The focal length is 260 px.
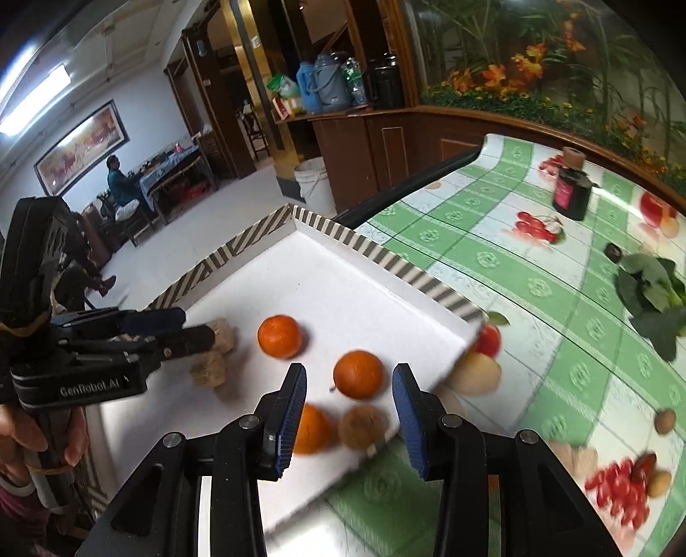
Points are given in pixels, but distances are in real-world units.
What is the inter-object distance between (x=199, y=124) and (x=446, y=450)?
502.7 cm

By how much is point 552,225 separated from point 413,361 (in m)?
0.254

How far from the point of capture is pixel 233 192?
278.1 cm

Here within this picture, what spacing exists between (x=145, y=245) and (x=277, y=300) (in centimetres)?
345.8

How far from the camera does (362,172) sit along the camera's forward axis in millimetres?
1324

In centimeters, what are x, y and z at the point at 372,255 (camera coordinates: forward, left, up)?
(20.7, -2.2, 3.9)

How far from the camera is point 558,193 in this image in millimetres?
241

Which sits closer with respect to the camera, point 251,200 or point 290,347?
point 290,347

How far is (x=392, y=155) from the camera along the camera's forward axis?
1189mm

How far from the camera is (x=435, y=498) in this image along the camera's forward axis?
0.376 feet

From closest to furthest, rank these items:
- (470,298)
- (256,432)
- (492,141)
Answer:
1. (256,432)
2. (470,298)
3. (492,141)

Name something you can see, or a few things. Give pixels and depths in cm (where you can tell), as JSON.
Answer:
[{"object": "small brown kiwi", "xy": [664, 420]}, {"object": "dark bottle", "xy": [570, 189]}, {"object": "tray", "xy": [351, 274], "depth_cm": 23.1}, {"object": "root", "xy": [214, 355]}, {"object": "dark date", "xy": [613, 252]}, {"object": "orange", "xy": [359, 374], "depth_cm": 14.6}]

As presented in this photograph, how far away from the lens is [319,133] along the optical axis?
1291 mm

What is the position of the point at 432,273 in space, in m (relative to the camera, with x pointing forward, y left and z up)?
(0.228, -0.079, 0.028)

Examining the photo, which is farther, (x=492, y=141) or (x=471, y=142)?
(x=471, y=142)

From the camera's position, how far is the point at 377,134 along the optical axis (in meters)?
1.104

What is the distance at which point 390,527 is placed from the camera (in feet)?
0.355

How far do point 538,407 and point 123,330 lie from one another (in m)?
0.298
